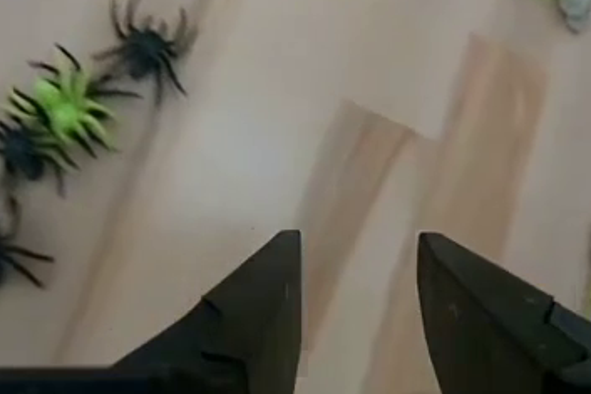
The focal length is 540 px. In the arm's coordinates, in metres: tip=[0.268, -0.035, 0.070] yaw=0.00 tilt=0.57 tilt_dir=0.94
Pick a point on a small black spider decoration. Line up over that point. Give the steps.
Small black spider decoration: pixel (27, 146)
Where the gripper would land: (262, 241)
Gap right in the image ≈ -0.071 m
Gap up in the image ≈ 0.028 m
Image right, in the arm's axes = (cos(yaw), sin(yaw)) = (cos(0.00), sin(0.00)) = (1.000, 0.000)
Image up, in the arm's axes = (-sin(yaw), cos(yaw)) = (0.000, 1.000)
Move = gap right × image right + gap up × image up = -0.071 × (1.000, 0.000) + 0.028 × (0.000, 1.000) = (-0.071, 0.028) m
New position = tip + move = (0.268, -0.035) + (-0.071, 0.028) = (0.197, -0.007) m
Distance to move = √((-0.071)² + 0.028²) = 0.076 m
Lined up to begin with (within 0.02 m)? 0.076 ≥ 0.02, so no
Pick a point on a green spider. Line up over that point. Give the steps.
Green spider: pixel (64, 104)
Where the gripper would land: (262, 241)
Gap right in the image ≈ -0.062 m
Gap up in the image ≈ 0.040 m
Image right, in the arm's axes = (cos(yaw), sin(yaw)) = (cos(0.00), sin(0.00)) = (1.000, 0.000)
Image up, in the arm's axes = (-sin(yaw), cos(yaw)) = (0.000, 1.000)
Move = gap right × image right + gap up × image up = -0.062 × (1.000, 0.000) + 0.040 × (0.000, 1.000) = (-0.062, 0.040) m
New position = tip + move = (0.268, -0.035) + (-0.062, 0.040) = (0.206, 0.005) m
Distance to move = √((-0.062)² + 0.040²) = 0.074 m
Lined up to begin with (within 0.02 m)? 0.074 ≥ 0.02, so no
